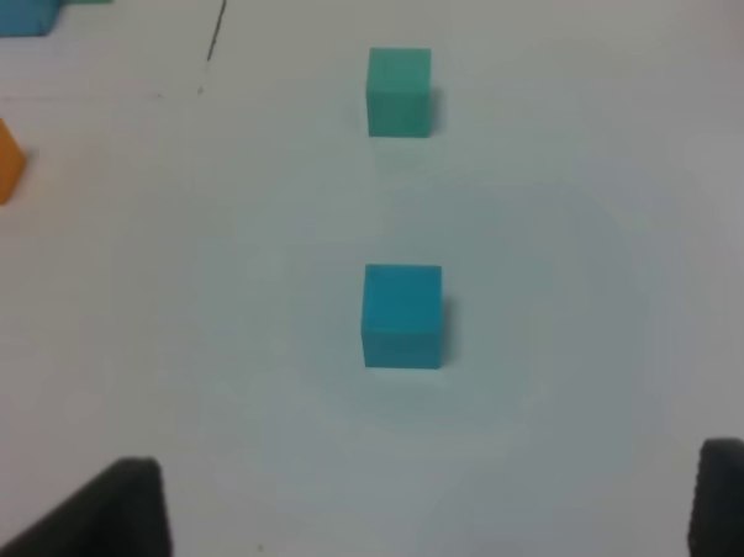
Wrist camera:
> What is the current distance between the fingertips and the sky-blue cube at <402, 314>? Answer in m. Number only.
0.256
> How far away is the teal-green cube at <400, 93> from the hand's fingertips? Answer in m. Number only.
0.389
